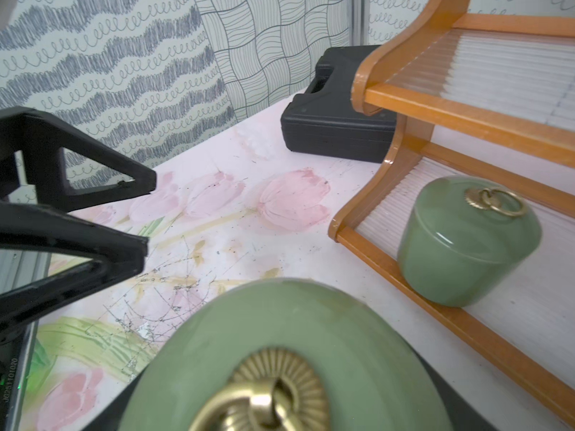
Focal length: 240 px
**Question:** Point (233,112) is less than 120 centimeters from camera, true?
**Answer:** Yes.

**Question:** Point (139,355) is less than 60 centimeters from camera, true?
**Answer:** Yes.

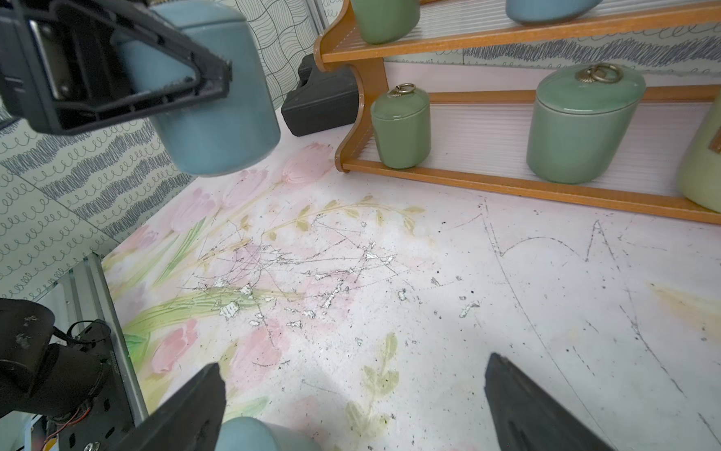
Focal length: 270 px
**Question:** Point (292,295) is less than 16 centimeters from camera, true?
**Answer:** No.

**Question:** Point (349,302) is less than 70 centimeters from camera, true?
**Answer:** Yes.

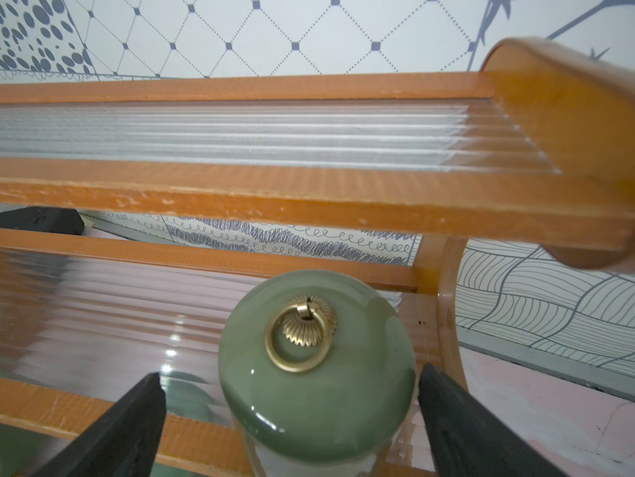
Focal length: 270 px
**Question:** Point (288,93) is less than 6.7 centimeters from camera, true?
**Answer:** No.

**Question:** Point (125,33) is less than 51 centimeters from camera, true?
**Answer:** Yes.

